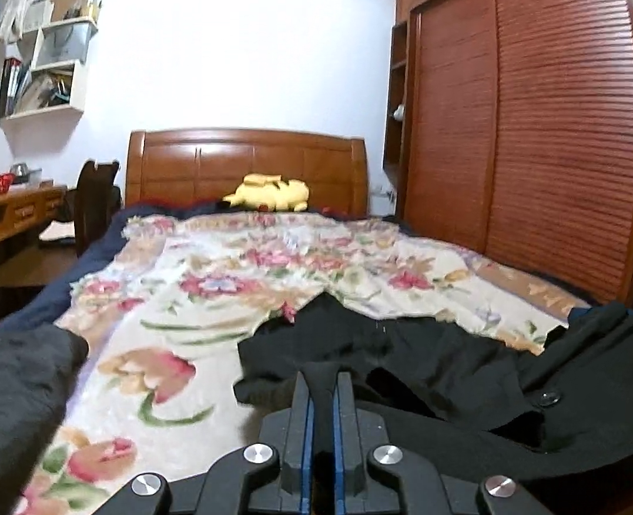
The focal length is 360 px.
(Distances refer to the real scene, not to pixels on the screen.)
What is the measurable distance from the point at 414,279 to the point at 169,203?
1.38 metres

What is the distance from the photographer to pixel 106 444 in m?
0.30

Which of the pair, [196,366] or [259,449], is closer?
[259,449]

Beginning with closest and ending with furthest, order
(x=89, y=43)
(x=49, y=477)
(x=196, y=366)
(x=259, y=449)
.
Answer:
(x=259, y=449) → (x=49, y=477) → (x=196, y=366) → (x=89, y=43)

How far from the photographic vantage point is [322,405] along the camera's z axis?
0.353 feet

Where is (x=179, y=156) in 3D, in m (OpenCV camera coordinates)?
(-0.769, -0.584, 1.893)

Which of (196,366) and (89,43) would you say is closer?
(196,366)

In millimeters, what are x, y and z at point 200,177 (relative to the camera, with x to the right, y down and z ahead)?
(-647, -455, 1921)

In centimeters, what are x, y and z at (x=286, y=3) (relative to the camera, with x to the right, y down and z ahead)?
(-20.1, -167.3, 194.7)

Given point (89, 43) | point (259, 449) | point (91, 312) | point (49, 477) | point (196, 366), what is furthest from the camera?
point (89, 43)

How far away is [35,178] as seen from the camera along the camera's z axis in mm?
1671

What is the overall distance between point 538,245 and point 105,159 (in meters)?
2.21

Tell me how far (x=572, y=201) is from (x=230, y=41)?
200.7 cm

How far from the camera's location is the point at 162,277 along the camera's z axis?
2.968 ft

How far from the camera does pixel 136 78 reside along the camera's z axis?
1.78 m

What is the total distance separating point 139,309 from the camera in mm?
680

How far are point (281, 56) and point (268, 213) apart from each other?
105.2 cm

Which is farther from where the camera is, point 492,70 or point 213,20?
point 213,20

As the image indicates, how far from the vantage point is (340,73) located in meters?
2.13

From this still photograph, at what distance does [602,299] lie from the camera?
2.695ft

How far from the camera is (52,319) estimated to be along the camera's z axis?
58.7cm

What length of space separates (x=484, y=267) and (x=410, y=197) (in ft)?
3.19

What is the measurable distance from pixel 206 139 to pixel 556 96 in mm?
1748
